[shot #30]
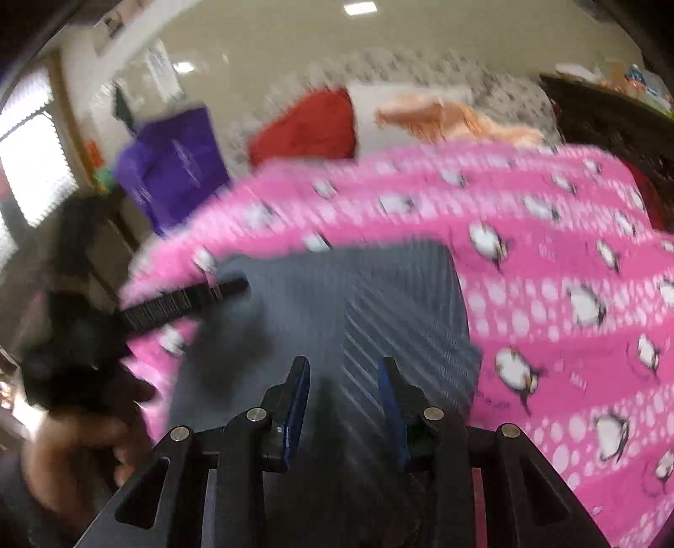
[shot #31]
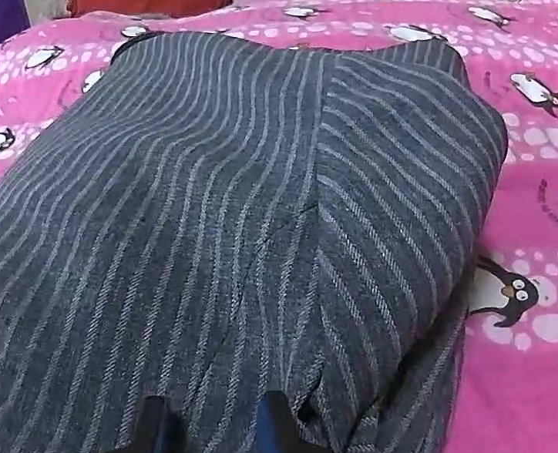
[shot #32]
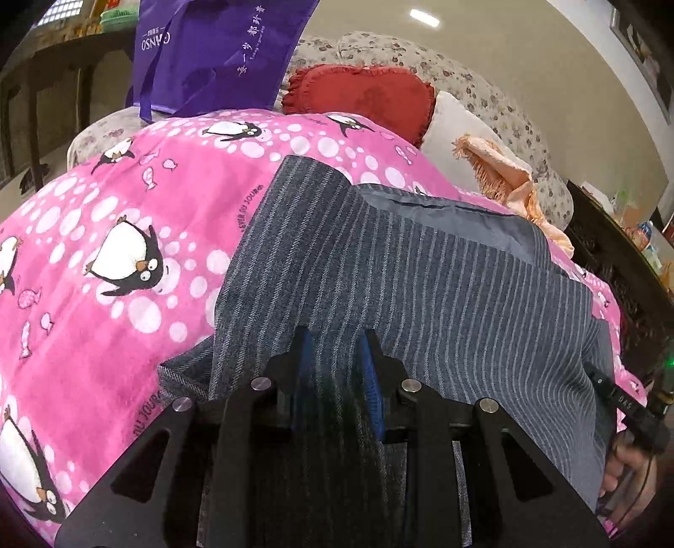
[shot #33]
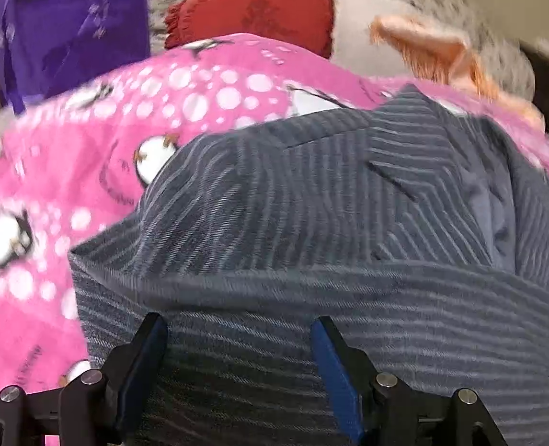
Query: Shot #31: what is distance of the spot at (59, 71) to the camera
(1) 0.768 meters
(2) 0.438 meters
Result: (2) 0.438 meters
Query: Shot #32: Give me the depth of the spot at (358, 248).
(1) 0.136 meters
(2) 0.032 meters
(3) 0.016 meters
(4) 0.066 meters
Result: (1) 0.136 meters
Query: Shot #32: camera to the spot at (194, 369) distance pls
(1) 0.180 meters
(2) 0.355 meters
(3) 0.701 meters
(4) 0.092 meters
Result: (4) 0.092 meters
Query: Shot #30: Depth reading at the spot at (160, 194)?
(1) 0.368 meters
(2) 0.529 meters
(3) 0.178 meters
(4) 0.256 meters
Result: (2) 0.529 meters
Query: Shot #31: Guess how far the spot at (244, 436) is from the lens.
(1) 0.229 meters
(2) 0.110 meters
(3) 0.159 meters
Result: (2) 0.110 meters
